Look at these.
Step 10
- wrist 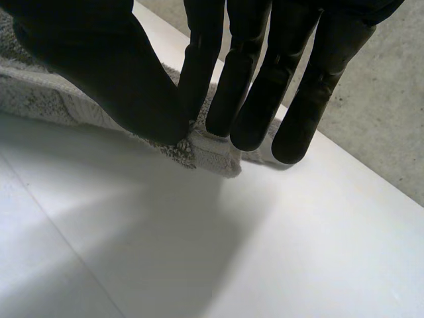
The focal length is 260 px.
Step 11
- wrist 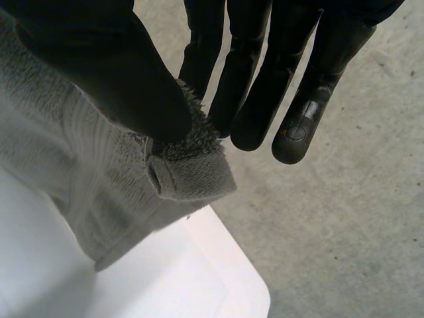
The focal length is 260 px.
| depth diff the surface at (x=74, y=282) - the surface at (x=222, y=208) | -41cm |
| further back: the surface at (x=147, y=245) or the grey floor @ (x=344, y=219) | the grey floor @ (x=344, y=219) |
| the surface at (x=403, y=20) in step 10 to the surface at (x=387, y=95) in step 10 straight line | 13cm |
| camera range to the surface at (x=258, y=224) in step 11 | 74cm |
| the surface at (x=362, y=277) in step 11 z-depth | 66cm |
